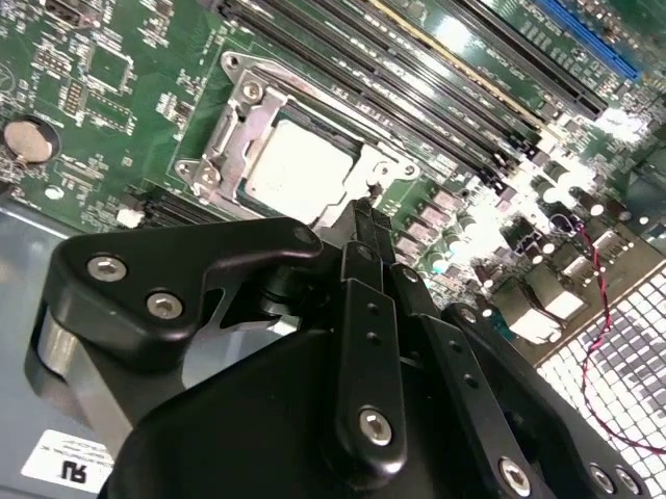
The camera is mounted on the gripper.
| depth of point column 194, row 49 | 17.2 centimetres |
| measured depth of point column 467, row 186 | 20.7 centimetres |
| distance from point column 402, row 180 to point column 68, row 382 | 16.5 centimetres |
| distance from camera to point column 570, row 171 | 20.2 centimetres |
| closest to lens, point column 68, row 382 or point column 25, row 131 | point column 68, row 382 |
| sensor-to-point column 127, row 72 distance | 17.7 centimetres |
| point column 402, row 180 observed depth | 20.5 centimetres |
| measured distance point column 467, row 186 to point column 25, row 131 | 20.9 centimetres |
